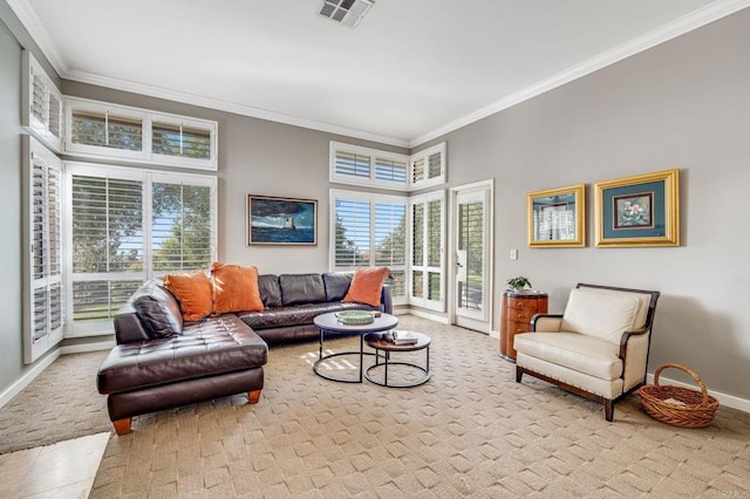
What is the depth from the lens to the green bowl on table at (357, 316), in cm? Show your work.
Edges: (336, 317), (374, 317)
Actual size across the line of sight ~ 37.8 cm
Apparent size = 374 - 336 = 38 px
Focal length ~ 350 px
Depth = focal length * actual size / apparent size = 350 * 37.8 / 38 = 348.2 cm
